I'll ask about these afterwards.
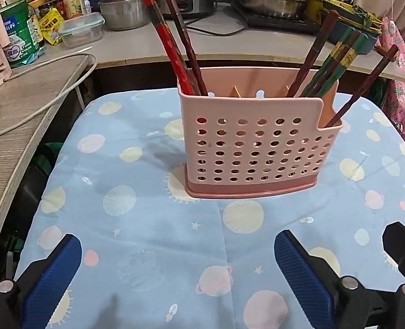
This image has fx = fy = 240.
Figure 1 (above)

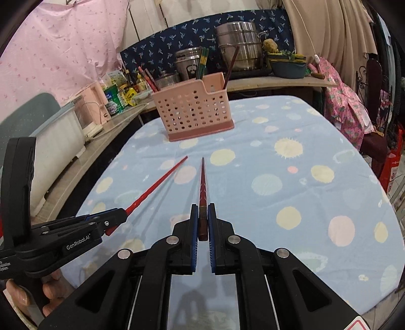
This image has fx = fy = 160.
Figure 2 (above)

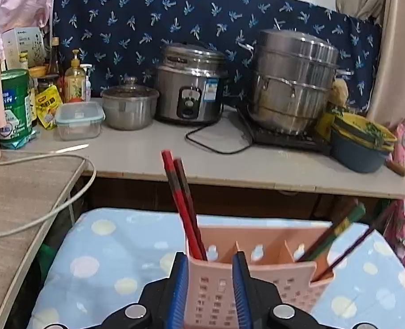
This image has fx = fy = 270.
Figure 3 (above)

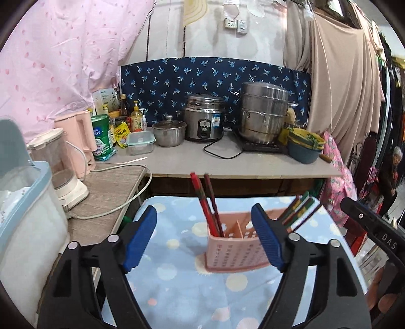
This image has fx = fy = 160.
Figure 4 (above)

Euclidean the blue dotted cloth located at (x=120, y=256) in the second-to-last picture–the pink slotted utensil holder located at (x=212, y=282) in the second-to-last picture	8.7 in
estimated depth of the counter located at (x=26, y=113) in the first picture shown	13.1 in
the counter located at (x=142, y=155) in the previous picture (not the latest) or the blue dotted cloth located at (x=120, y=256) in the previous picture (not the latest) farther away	the counter
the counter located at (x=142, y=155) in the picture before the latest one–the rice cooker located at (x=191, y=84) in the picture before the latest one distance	11.5 in
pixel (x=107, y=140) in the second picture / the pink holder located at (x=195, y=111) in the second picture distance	12.7 in
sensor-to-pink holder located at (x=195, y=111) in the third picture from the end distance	14.5 in
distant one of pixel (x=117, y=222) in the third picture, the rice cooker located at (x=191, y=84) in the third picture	the rice cooker located at (x=191, y=84) in the third picture
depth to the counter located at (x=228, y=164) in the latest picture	26.5 in
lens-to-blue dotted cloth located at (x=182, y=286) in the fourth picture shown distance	10.1 in
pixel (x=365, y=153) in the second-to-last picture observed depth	29.0 in
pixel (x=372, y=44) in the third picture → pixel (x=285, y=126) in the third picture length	27.5 in
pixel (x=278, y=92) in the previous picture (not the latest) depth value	30.6 in
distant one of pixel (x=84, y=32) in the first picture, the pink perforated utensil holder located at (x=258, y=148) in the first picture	pixel (x=84, y=32) in the first picture
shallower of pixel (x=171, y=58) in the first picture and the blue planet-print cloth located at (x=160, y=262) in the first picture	pixel (x=171, y=58) in the first picture
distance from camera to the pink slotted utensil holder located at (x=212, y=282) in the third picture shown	10.2 in
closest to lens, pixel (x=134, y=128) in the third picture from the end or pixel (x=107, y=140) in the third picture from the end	pixel (x=107, y=140) in the third picture from the end
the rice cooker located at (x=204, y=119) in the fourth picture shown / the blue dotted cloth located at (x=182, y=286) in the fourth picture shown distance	29.2 in
